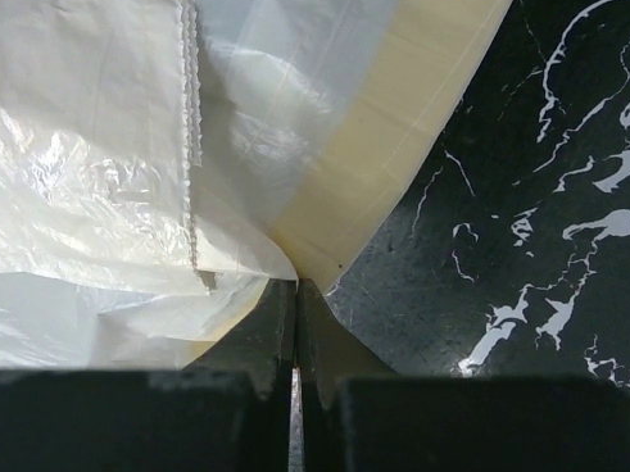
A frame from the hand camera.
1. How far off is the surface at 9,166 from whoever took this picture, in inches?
5.6 in.
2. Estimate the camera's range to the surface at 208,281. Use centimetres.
16.1 cm.
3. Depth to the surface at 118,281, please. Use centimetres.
16.7 cm.
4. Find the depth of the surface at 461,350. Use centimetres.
18.9 cm.
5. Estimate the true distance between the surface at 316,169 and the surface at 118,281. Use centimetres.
7.7 cm.
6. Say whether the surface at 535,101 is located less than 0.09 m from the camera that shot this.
No.
